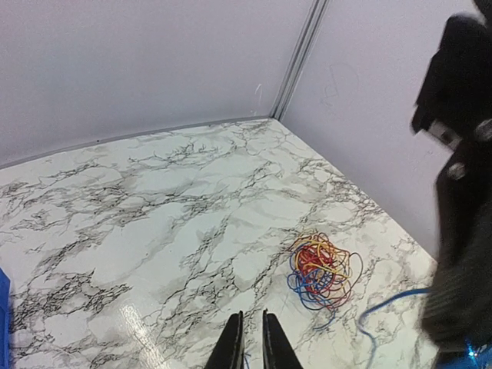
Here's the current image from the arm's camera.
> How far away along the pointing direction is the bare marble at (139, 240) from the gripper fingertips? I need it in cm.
21.8 centimeters
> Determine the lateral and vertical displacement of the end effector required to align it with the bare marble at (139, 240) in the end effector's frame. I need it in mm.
160 millimeters to the left, 121 millimeters down
